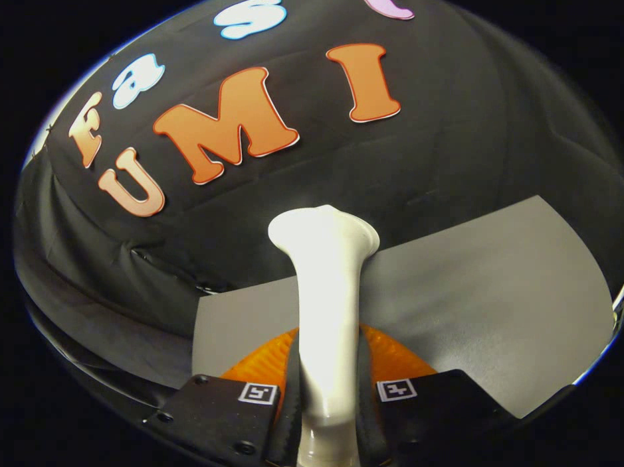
Estimate the distance between the camera and point (224, 385).
0.062 m

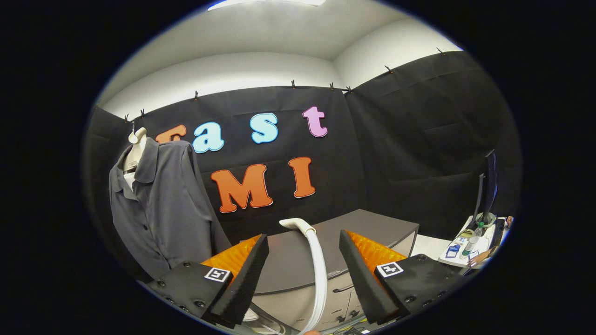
Estimate the distance between the camera and point (335, 90).
1.331 m

